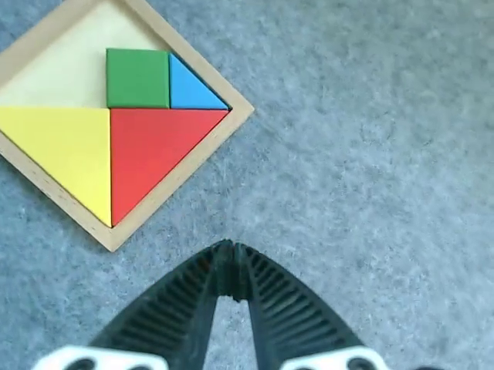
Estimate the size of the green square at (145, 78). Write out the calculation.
Actual size ≈ 3.4 cm
Opposite edges: (106, 78), (168, 78)
Size in pixels = 168 - 106 = 62 px
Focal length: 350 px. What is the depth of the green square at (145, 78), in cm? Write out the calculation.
Depth = focal length · actual size / size in pixels = 350 · 3.4 / 62 = 19.2 cm
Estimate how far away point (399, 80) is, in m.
0.246
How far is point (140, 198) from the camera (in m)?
0.197
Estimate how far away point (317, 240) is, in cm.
22.3
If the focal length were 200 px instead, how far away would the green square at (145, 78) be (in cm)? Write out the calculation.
Depth = focal length · actual size / size in pixels = 200 · 3.4 / 62 = 11.0 cm
